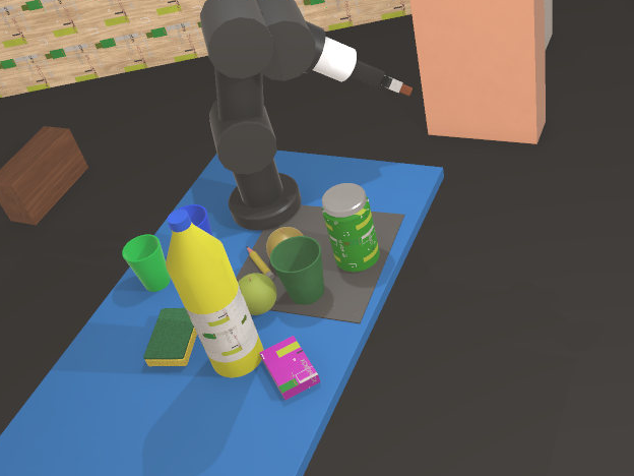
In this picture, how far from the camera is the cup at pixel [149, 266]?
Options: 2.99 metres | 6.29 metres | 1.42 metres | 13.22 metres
1.42 metres
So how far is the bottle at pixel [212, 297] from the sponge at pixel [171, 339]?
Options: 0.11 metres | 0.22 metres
0.22 metres
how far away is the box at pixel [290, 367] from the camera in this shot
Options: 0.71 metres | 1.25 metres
1.25 metres
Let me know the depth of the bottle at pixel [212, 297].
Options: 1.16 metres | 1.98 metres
1.16 metres
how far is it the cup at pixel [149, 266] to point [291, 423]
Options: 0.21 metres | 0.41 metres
0.41 metres
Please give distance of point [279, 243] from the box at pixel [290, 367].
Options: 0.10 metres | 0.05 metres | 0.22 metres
0.22 metres
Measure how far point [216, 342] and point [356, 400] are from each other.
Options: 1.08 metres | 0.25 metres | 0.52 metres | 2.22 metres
1.08 metres
